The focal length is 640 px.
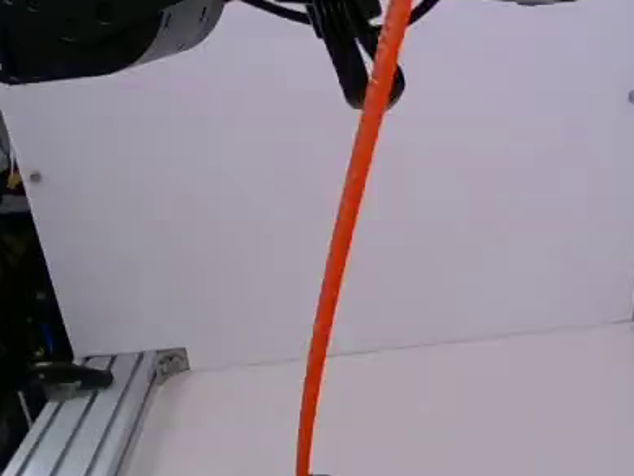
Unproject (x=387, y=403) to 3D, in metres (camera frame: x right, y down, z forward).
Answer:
(0.084, 0.199, 0.761)

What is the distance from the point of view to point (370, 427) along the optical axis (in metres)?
0.721

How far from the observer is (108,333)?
0.868 m

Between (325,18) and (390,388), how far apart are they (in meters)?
0.644

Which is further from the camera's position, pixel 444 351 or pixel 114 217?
pixel 444 351

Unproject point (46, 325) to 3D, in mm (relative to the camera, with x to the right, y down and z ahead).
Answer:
(-759, 245, 1760)

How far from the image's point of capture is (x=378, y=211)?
0.811 meters

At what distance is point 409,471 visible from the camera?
64.7 centimetres

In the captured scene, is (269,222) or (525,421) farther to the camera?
(269,222)

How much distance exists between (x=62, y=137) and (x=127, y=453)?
38.4 cm

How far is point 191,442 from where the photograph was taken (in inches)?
28.76

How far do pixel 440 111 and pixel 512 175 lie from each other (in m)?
0.123

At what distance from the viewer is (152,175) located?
789 millimetres

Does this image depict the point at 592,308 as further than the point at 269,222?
Yes

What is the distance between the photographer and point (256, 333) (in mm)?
865

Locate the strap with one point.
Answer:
(341, 248)

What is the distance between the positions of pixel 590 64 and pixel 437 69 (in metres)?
0.179

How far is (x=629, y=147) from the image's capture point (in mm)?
795
